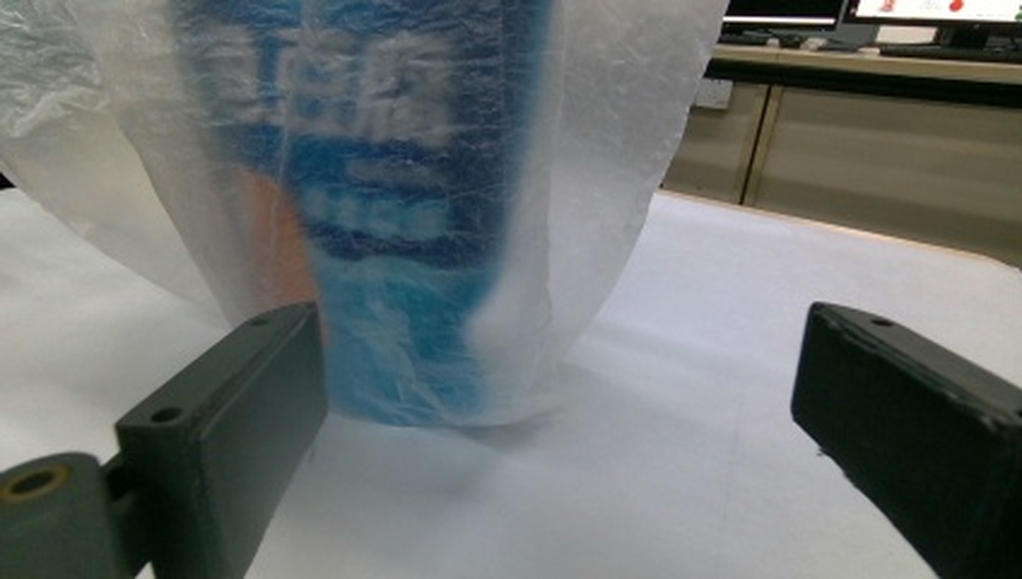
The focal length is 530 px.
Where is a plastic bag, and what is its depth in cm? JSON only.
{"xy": [406, 150], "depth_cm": 18.0}
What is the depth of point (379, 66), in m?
0.170
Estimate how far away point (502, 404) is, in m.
0.234
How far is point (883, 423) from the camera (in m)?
0.077
